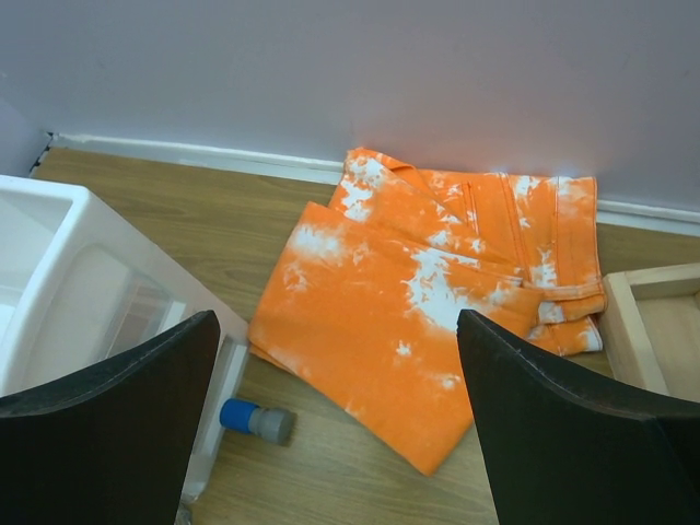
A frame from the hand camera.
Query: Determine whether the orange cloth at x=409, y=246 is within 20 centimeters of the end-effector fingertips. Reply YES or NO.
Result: NO
